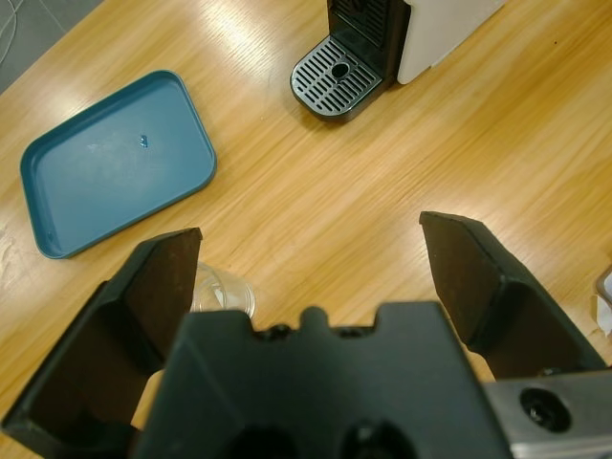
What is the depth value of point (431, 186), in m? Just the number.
0.30
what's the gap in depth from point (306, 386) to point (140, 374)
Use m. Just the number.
0.04
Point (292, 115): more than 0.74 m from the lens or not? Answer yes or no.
no
